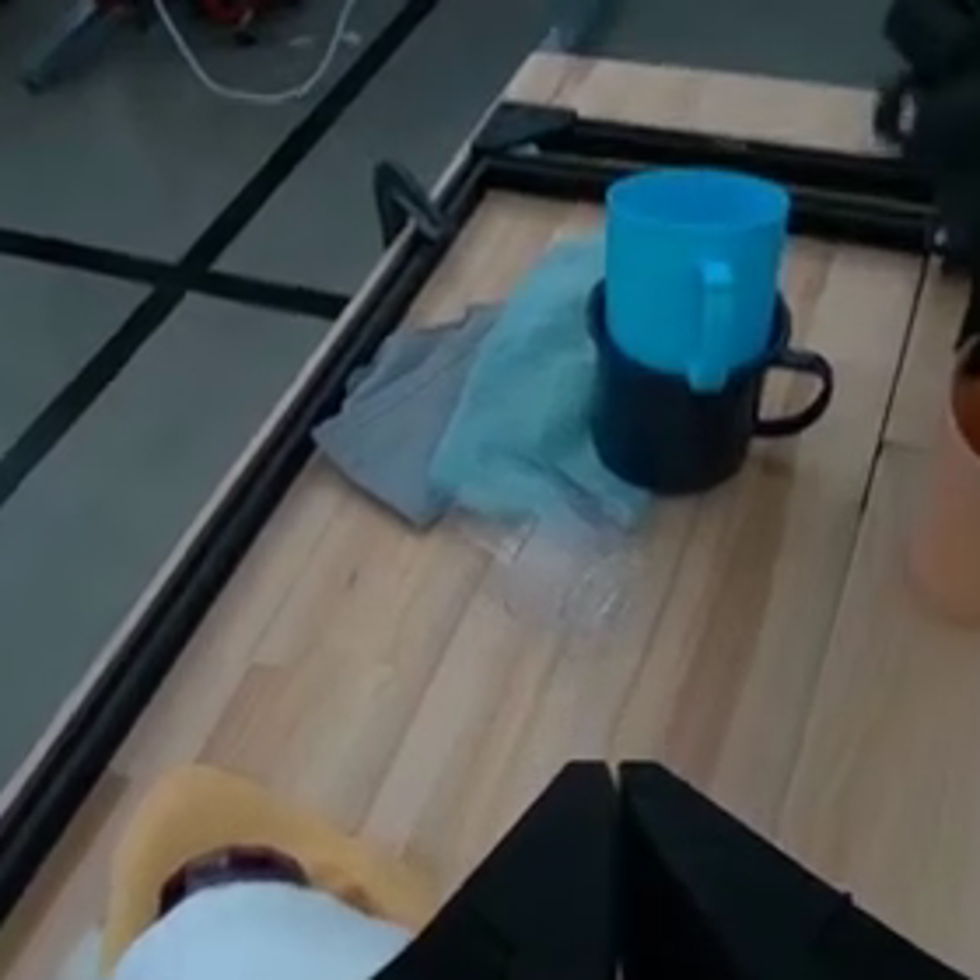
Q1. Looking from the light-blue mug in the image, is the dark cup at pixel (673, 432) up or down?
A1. down

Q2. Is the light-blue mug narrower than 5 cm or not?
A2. no

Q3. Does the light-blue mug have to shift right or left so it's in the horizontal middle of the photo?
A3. left

